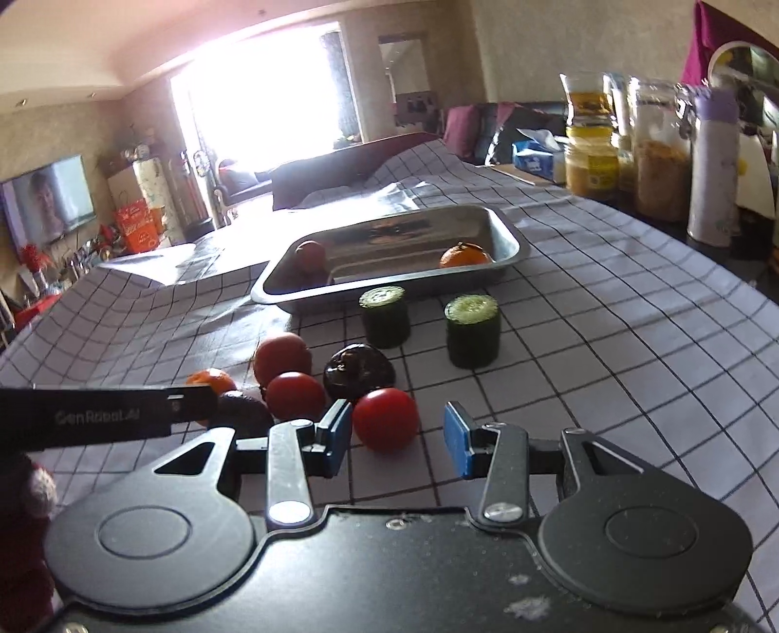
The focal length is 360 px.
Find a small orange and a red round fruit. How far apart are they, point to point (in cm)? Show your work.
Small orange: pixel (463, 256), depth: about 29.5 cm
Red round fruit: pixel (283, 356), depth: about 22.0 cm
Difference in the image plane: about 14.7 cm
Depth difference = 29.5 - 22.0 = 7.5 cm
Total distance = sqrt(difference in the image plane^2 + depth difference^2) = sqrt(14.7^2 + 7.5^2) = 16.5 cm
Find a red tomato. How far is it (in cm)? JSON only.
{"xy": [386, 419], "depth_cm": 16.8}
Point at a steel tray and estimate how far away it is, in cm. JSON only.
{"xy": [312, 295], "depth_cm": 28.0}
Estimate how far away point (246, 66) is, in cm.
331.6
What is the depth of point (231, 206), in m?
3.991
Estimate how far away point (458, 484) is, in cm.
15.8
